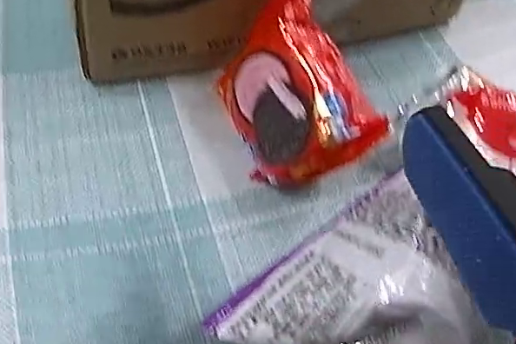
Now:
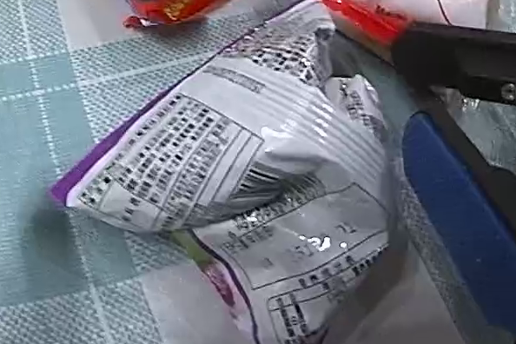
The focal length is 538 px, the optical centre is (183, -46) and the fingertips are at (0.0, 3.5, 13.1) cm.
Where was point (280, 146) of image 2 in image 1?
[395, 298]
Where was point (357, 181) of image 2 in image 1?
[446, 319]
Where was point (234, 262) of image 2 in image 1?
out of view
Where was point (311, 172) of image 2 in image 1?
[414, 314]
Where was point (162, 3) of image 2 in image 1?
[289, 166]
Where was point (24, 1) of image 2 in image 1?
[160, 154]
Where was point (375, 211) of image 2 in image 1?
[456, 339]
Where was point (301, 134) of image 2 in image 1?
[410, 287]
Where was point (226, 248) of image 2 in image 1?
out of view
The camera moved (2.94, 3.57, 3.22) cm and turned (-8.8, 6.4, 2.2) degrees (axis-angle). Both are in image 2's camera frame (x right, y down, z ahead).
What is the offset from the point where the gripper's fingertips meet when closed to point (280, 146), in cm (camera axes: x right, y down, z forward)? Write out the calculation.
Same point in image 1: (395, 298)
Lens distortion: too large to triangulate
Estimated depth ~ 12.4 cm
Right of the camera ~ 2.4 cm
Down from the camera ~ 4.7 cm
Offset = (right, down, depth) - fingertips = (2.4, 4.7, 12.4) - (0.0, 3.5, 13.1) = (2.4, 1.2, -0.7) cm
If I closed now, would that point be between the fingertips? maybe
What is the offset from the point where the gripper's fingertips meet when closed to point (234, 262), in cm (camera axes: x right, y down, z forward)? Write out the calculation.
Same point in image 1: out of view, so can't triangulate
Estimated depth ~ 12.1 cm
Right of the camera ~ 1.3 cm
Down from the camera ~ 7.9 cm
Offset = (right, down, depth) - fingertips = (1.3, 7.9, 12.1) - (0.0, 3.5, 13.1) = (1.3, 4.4, -1.0) cm
If I closed now, would that point be between the fingertips? no
